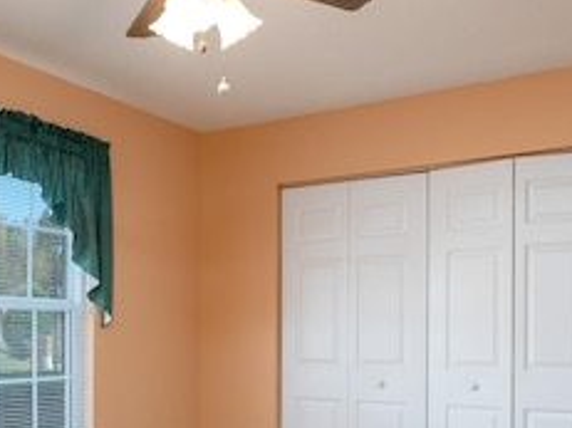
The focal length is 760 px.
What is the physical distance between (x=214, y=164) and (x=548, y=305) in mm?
2229

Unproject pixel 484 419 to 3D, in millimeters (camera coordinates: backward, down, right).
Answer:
(-3769, 1058, 1016)

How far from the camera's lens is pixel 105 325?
13.2 ft

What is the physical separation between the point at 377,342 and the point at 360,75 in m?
1.44

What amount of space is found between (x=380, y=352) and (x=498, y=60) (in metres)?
1.64

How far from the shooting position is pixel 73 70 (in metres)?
3.87

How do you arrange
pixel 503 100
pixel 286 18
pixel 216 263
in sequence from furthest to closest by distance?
1. pixel 216 263
2. pixel 503 100
3. pixel 286 18

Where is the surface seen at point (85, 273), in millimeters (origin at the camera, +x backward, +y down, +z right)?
(-3957, 321, -1039)

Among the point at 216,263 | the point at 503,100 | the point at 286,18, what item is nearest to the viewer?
the point at 286,18

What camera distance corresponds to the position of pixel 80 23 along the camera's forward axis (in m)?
3.30

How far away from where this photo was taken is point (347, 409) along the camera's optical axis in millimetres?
4228

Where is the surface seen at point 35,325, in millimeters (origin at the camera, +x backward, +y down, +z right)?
(-3723, 558, -1228)

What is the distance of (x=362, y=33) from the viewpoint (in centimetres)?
336

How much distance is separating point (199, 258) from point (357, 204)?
1.10m

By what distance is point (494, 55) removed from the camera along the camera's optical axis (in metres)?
3.60

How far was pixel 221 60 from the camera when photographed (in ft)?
12.1

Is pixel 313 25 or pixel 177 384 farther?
pixel 177 384

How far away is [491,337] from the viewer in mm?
3796

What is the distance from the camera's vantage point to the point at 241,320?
461cm

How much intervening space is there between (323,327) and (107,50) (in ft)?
6.22

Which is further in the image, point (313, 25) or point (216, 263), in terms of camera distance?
point (216, 263)

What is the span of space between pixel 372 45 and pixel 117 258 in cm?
179
